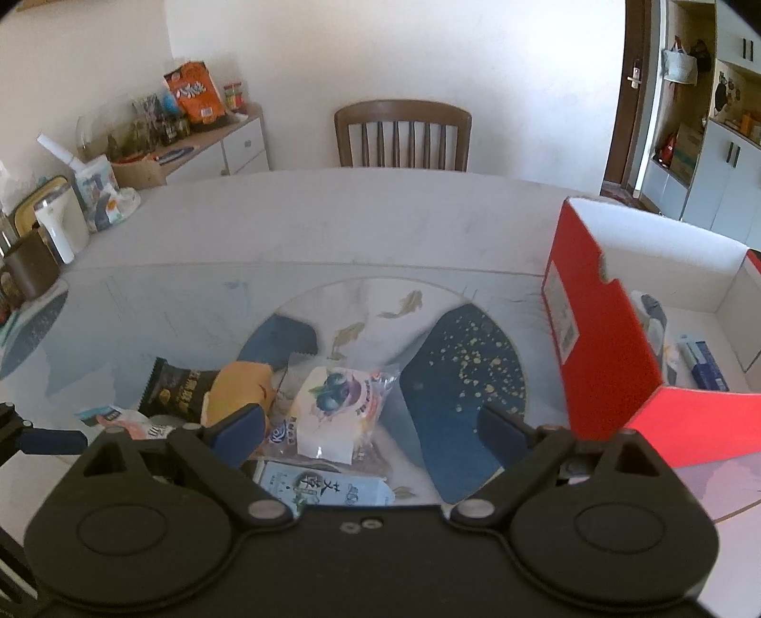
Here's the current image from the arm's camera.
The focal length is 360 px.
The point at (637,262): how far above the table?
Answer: about 54 mm
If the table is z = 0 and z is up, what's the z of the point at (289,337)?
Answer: about 0 mm
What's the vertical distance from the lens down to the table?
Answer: about 230 mm
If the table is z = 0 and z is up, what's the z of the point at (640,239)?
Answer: about 82 mm
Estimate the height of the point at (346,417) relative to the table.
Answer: about 44 mm
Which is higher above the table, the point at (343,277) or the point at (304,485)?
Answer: the point at (304,485)
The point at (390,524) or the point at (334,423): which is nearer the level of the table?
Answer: the point at (334,423)
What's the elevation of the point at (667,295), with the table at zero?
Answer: about 20 mm
